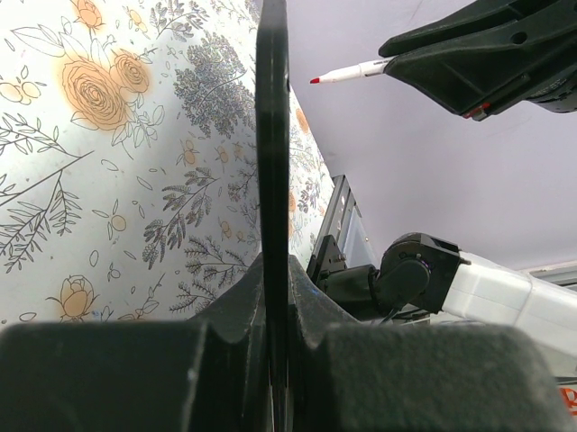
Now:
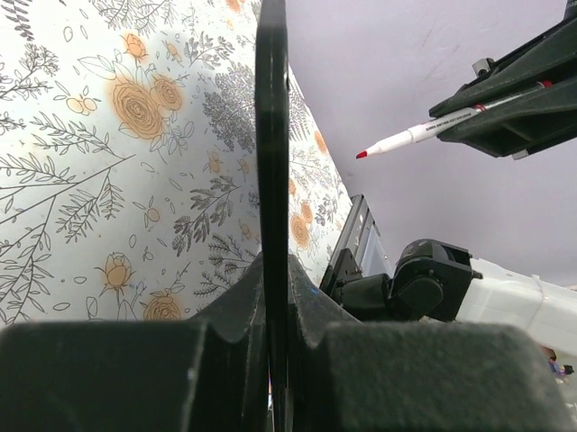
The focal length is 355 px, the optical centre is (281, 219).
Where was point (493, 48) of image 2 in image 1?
hidden
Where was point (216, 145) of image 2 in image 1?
[191, 132]
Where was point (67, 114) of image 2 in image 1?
[1, 105]
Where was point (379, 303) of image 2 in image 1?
[365, 296]
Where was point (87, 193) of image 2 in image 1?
[33, 206]
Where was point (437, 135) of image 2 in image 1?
moved
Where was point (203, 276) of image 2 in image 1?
[179, 288]
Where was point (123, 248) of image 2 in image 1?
[82, 269]
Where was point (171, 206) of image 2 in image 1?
[140, 210]
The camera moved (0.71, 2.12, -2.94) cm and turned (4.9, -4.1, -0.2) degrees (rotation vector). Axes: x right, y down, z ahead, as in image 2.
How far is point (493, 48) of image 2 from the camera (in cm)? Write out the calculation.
In image 1: hidden, so can't triangulate
Depth ≈ 50.2 cm
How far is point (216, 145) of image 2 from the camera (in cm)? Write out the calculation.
In image 1: (191, 132)
Lens distortion: small
Corrected for the turn = (191, 132) rotated by (-4.9, 4.1, 0.2) degrees = (219, 164)
Shift in y = 164 - 145 = 19 px
Pixels from centre = 164 - 219 = -55 px
Depth = (focal length · move down - pixels from centre · move ahead) / shift = (355 · 2.12 - (-55) · (-2.94)) / 19 = (752.6 - 161.7) / 19 = 590.9 / 19 = 31.1 cm
